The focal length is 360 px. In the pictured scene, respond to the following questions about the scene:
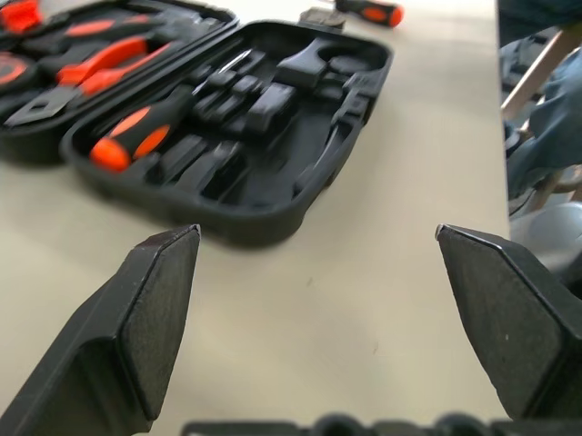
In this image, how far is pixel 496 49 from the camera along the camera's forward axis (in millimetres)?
356

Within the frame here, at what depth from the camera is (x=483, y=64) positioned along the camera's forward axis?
327mm

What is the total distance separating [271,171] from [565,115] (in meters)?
0.84

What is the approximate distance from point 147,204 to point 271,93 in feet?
0.38

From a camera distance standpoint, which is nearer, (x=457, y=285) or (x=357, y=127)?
(x=457, y=285)

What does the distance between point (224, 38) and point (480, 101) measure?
0.21 m

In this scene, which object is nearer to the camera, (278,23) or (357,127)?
(357,127)

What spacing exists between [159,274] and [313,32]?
30.1 centimetres

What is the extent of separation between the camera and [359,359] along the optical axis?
13.1cm

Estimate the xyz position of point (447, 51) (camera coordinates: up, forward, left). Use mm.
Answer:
(162, 346, -152)

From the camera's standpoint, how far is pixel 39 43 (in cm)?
26.9

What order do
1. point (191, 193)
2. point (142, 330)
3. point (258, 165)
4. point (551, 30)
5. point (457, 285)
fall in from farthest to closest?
point (551, 30) → point (258, 165) → point (191, 193) → point (457, 285) → point (142, 330)

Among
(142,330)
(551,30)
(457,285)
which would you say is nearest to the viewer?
(142,330)

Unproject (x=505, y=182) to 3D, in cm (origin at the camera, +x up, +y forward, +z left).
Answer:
(2.1, 21.4, -12.9)

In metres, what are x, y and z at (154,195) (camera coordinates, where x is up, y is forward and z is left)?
(0.010, 0.169, 0.065)

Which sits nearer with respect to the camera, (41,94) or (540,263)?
(540,263)

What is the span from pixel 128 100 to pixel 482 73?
29.1cm

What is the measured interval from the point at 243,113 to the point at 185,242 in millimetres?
168

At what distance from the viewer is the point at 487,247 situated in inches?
3.09

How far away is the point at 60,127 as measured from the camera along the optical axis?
19.9 centimetres

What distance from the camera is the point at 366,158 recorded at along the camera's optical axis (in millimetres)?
223

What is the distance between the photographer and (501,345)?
0.07 m

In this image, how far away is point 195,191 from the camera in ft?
0.57
